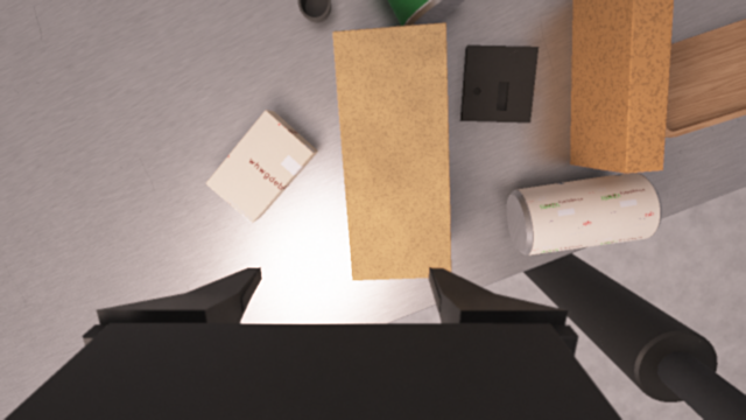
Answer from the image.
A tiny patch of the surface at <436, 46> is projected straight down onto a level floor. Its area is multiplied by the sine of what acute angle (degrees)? around 90 deg
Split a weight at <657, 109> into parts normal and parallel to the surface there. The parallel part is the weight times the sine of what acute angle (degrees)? around 0 deg
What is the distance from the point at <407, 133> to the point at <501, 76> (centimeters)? around 13.5 cm
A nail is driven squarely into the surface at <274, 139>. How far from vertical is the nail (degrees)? around 0 deg
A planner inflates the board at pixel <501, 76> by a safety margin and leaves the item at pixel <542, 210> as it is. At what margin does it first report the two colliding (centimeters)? around 6.5 cm
